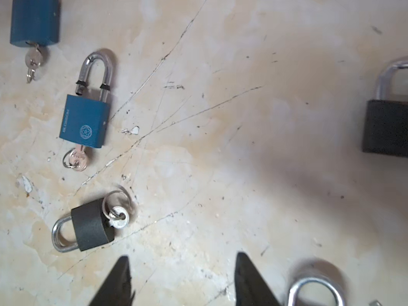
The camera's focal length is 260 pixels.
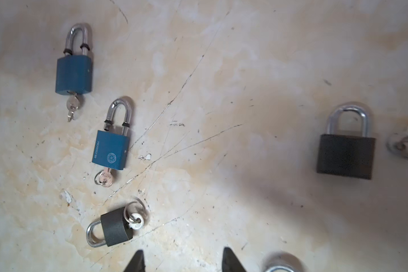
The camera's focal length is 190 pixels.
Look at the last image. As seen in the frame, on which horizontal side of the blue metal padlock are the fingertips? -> Right
